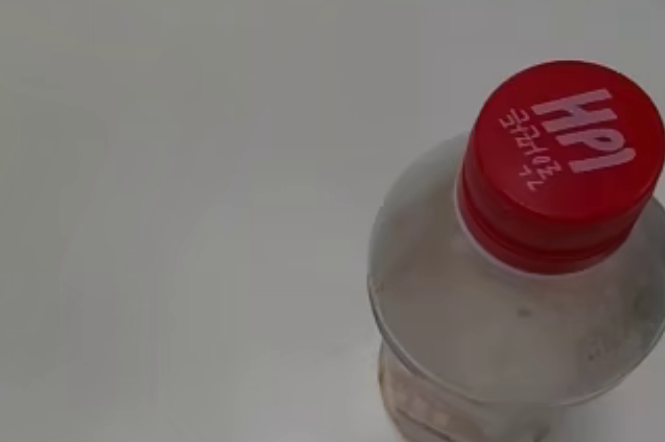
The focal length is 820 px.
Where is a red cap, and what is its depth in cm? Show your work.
Position in the image: (565, 163)
Edge pixels: (509, 266), (608, 69)
Apparent size = √((608 - 509)² + (266 - 69)²) = 220 px
True size ≈ 3.6 cm
Depth = focal length × true size / apparent size = 820 × 3.6 / 220 = 13.4 cm
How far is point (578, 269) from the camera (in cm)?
14.5
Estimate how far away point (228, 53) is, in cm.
39.6
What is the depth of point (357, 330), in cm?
34.3
